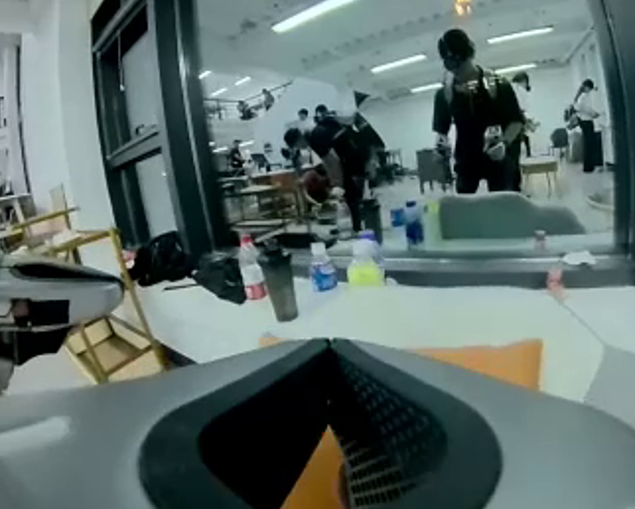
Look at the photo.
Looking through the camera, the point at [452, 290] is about 73.8 cm away.
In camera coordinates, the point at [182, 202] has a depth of 132.2 cm.
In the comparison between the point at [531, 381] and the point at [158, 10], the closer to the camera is the point at [531, 381].
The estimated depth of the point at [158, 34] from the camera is 107.9 cm.
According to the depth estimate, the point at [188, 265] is 137.5 cm from the camera.
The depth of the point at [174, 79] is 118.8 cm.
